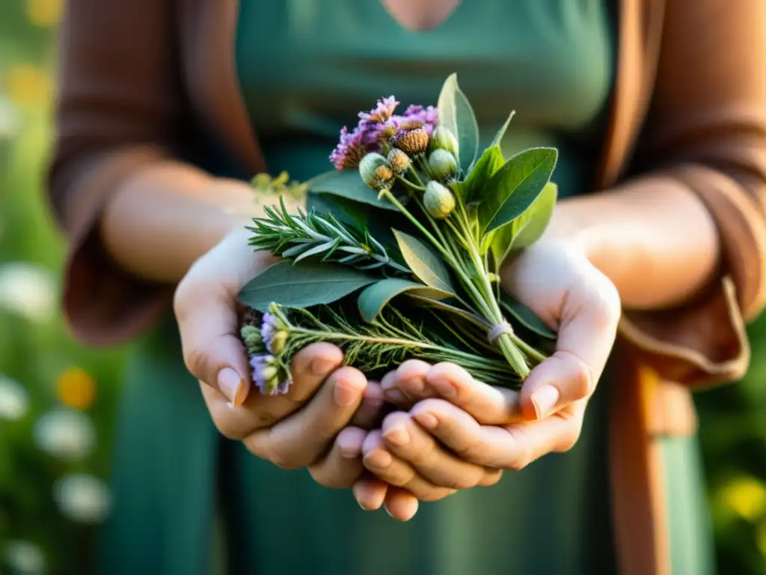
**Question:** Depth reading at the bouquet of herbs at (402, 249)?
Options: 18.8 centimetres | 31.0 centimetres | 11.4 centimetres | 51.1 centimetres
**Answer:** 51.1 centimetres

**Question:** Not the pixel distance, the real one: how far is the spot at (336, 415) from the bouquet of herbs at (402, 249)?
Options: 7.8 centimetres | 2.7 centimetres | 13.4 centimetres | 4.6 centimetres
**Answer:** 7.8 centimetres

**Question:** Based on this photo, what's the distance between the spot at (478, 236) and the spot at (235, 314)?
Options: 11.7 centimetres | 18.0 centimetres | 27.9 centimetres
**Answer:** 11.7 centimetres

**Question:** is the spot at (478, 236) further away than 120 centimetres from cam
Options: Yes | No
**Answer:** No

